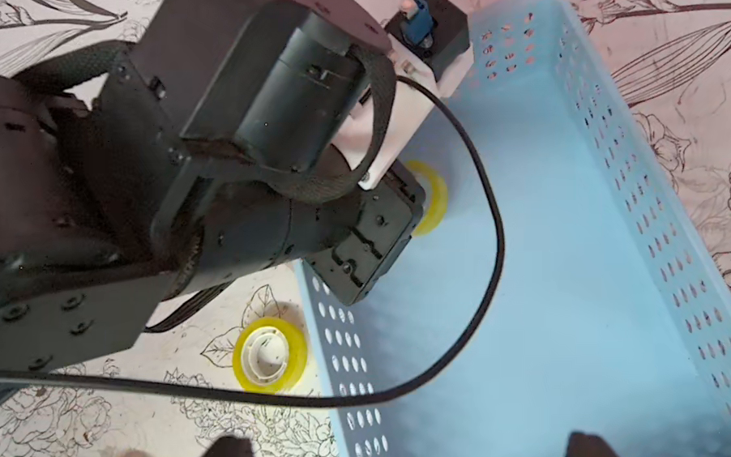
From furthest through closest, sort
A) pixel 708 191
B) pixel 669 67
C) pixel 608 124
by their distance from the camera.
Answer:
pixel 669 67 → pixel 708 191 → pixel 608 124

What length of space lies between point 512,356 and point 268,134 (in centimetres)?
24.9

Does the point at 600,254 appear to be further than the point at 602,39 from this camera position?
No

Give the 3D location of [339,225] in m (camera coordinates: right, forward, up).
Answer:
(-0.012, 0.264, 0.003)

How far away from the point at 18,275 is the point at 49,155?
34 mm

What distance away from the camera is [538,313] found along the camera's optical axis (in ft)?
1.193

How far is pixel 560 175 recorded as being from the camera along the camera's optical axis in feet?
1.244

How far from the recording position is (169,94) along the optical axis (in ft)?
0.540

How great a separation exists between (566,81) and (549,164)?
2.21 inches

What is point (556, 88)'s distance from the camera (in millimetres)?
394

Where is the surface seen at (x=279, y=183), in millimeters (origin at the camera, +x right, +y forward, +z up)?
(-29, 191, 16)

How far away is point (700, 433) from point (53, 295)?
0.342 metres

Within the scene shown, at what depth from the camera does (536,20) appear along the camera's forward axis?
1.127 feet

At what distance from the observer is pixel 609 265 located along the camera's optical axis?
35.7 centimetres

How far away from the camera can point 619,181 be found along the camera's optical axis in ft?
1.120

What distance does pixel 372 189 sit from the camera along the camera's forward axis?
0.907ft

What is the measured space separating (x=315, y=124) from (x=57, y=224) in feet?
0.258

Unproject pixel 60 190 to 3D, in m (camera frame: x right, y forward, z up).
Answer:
(-0.080, 0.152, 0.010)

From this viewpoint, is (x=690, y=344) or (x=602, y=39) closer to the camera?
(x=690, y=344)

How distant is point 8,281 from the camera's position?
0.459ft

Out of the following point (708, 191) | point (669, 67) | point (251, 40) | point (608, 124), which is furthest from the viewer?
point (669, 67)

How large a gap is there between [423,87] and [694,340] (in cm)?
21.8

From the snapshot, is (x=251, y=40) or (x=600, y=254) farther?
(x=600, y=254)
